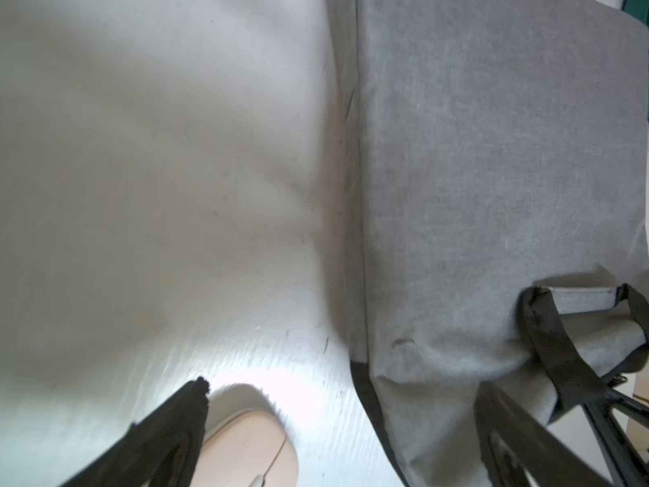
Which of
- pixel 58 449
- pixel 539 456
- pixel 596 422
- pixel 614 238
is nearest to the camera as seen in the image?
pixel 539 456

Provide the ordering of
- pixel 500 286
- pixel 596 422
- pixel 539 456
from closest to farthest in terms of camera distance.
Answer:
pixel 539 456 → pixel 500 286 → pixel 596 422

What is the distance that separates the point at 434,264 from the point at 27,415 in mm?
174

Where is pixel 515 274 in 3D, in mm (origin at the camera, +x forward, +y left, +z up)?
(164, -121, -18)

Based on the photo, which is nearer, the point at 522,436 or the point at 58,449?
the point at 522,436

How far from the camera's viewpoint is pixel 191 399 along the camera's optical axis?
0.289 ft

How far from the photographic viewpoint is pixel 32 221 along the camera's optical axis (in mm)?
100

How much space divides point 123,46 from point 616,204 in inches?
14.08

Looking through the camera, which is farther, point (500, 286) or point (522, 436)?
point (500, 286)

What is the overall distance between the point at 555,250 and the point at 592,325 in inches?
2.99

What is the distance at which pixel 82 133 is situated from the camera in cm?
10.4

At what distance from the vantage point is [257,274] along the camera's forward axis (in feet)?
0.44

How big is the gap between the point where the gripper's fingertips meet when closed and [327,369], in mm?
62

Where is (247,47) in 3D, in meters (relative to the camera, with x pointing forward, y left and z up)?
(0.125, 0.034, 0.083)

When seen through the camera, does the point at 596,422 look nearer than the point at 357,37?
No

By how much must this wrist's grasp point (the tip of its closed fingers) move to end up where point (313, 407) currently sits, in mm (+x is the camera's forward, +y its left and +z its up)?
(58, 12, -36)

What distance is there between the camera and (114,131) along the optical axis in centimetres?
10.8

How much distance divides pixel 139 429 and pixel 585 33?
33.6 centimetres

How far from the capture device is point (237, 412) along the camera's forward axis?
0.14 meters

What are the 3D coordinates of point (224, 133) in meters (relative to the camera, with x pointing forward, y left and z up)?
(0.124, 0.044, 0.046)

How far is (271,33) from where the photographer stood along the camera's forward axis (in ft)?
0.42

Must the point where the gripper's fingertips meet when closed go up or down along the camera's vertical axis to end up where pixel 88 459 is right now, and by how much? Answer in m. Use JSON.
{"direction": "down", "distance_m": 0.028}

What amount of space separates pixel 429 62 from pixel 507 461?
0.16 meters

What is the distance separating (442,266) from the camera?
14.1 centimetres

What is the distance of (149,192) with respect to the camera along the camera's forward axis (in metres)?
0.11

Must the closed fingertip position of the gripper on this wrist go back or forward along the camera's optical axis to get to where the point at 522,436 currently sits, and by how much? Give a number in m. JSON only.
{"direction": "back", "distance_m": 0.028}

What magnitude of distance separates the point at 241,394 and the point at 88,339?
66 mm
